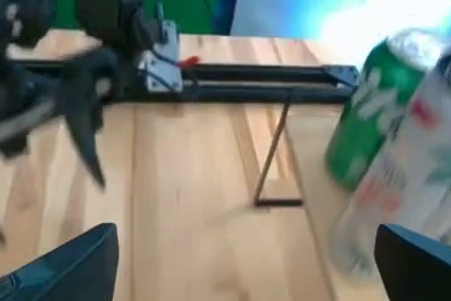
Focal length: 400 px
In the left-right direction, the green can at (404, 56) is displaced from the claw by 4.0 in to the right.
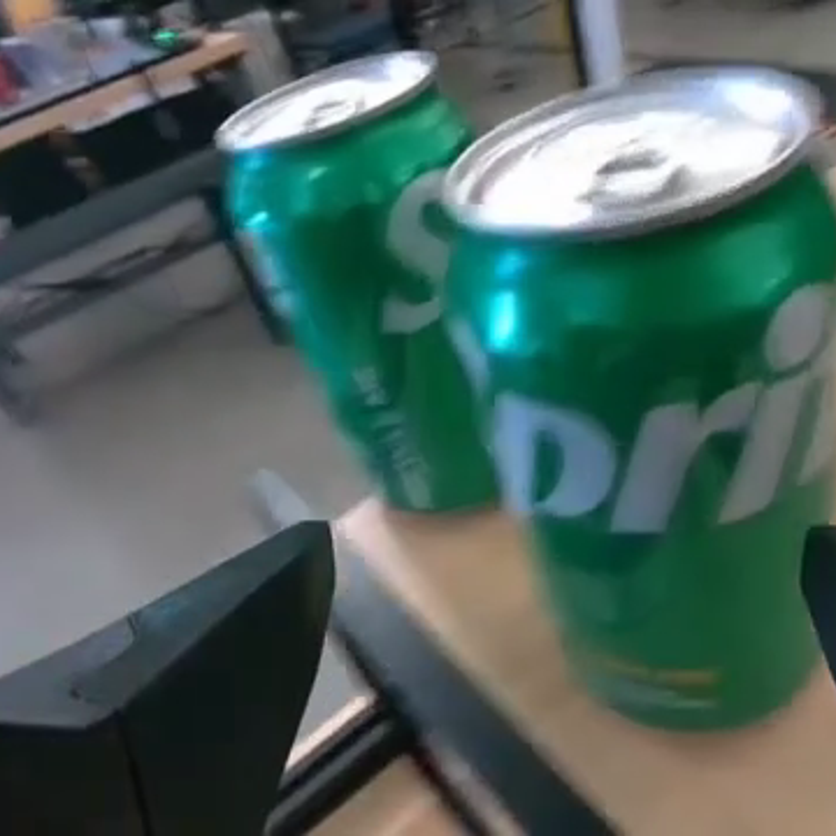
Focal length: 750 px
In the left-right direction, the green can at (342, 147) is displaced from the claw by 1.8 in to the left.
